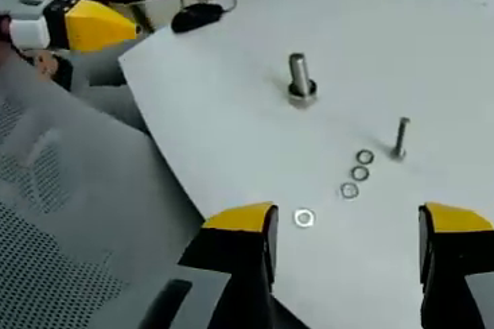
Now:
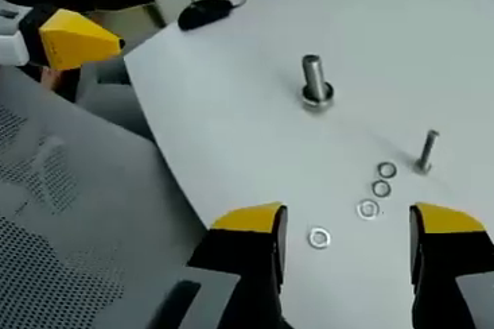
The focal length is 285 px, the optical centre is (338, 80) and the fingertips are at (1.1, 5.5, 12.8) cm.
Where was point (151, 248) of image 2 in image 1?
[148, 238]
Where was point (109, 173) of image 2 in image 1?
[110, 162]
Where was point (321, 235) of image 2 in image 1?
[306, 216]
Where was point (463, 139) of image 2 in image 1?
[438, 130]
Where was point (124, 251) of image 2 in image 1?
[122, 242]
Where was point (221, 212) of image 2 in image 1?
[213, 212]
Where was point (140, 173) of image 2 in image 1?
[138, 164]
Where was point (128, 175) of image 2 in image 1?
[126, 166]
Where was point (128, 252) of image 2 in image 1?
[126, 244]
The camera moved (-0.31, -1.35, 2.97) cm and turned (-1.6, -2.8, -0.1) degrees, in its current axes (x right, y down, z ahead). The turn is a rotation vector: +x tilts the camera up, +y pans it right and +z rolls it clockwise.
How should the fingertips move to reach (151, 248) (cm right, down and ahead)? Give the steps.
In image 1: (148, 238)
Lens distortion: too large to triangulate
Estimated depth ≈ 19.0 cm
Right of the camera ≈ -17.7 cm
Down from the camera ≈ 15.9 cm
Offset = (right, down, depth) - fingertips = (-17.7, 15.9, 19.0) - (1.1, 5.5, 12.8) = (-18.8, 10.4, 6.2) cm
Between the fingers? no
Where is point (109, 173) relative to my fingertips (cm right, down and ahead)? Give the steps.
In image 1: (110, 162)
Lens distortion: too large to triangulate
Estimated depth ≈ 20.5 cm
Right of the camera ≈ -22.9 cm
Down from the camera ≈ 9.3 cm
Offset = (right, down, depth) - fingertips = (-22.9, 9.3, 20.5) - (1.1, 5.5, 12.8) = (-24.0, 3.8, 7.7) cm
Between the fingers? no
